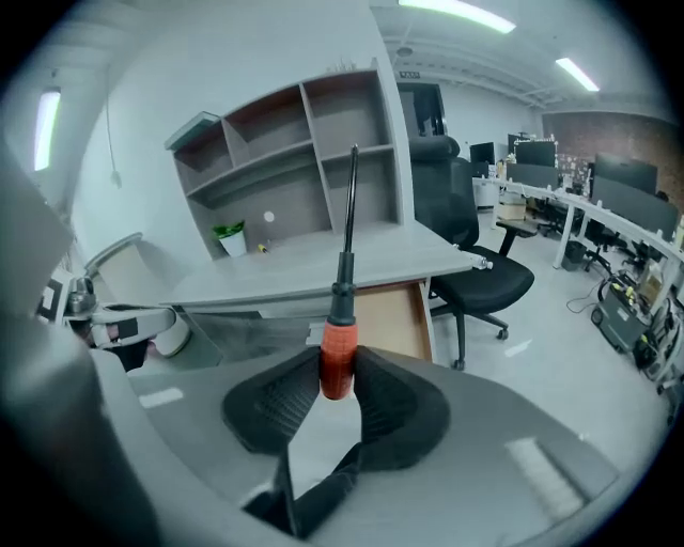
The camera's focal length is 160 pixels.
What's the camera depth reading for the screwdriver @ (x=341, y=305)?
(A) 216 millimetres
(B) 148 millimetres
(C) 316 millimetres
(D) 101 millimetres

D

Tell me how far into the scene pixel (x=336, y=384) sits, measured from the camera.
(A) 101 millimetres
(B) 50 millimetres
(C) 25 millimetres

A

Let me know the depth of pixel (x=298, y=288).
(A) 544 millimetres
(B) 355 millimetres

B

Estimate depth: pixel (x=392, y=344).
(A) 391 millimetres
(B) 186 millimetres

A

Say the depth of pixel (x=233, y=229).
(A) 365 millimetres
(B) 998 millimetres
(C) 1650 millimetres
(D) 603 millimetres

D

